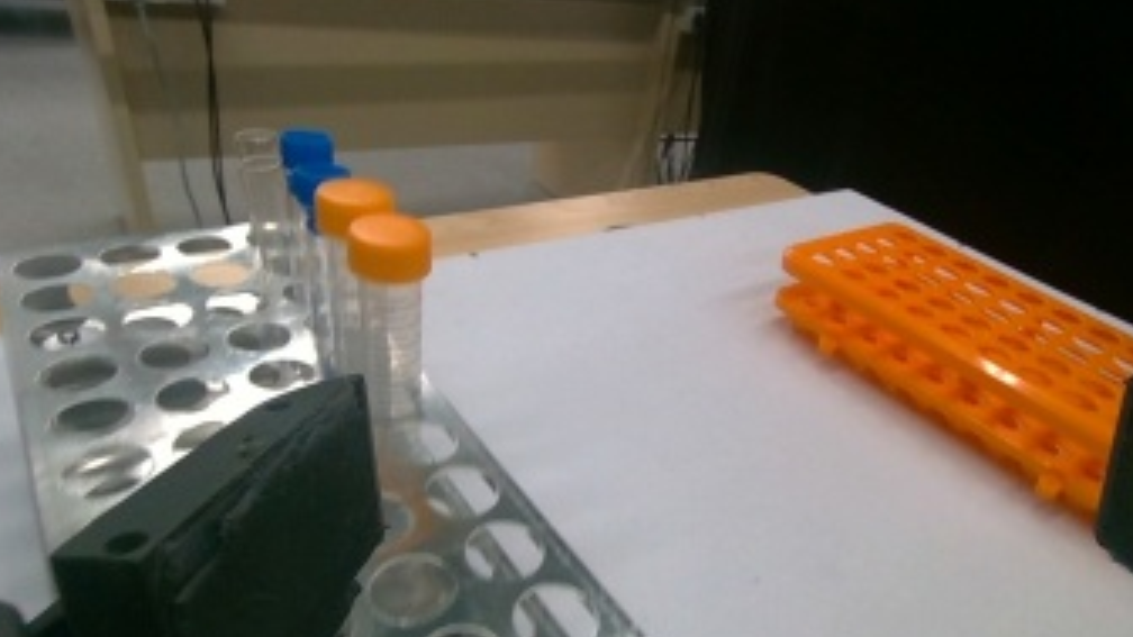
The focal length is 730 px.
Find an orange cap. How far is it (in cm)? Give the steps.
Pixel: (389, 237)
Edge pixels: (349, 247), (429, 247)
Size in the image = 429 − 349 = 80 px
Physical size ≈ 2.0 cm
Depth = focal length × physical size ÷ size in the image = 730 × 2.0 ÷ 80 = 18.2 cm
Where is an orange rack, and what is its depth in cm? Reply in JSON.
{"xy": [972, 345], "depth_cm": 37.2}
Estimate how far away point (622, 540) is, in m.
0.288
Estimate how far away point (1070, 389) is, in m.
0.350
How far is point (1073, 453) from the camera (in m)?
0.338
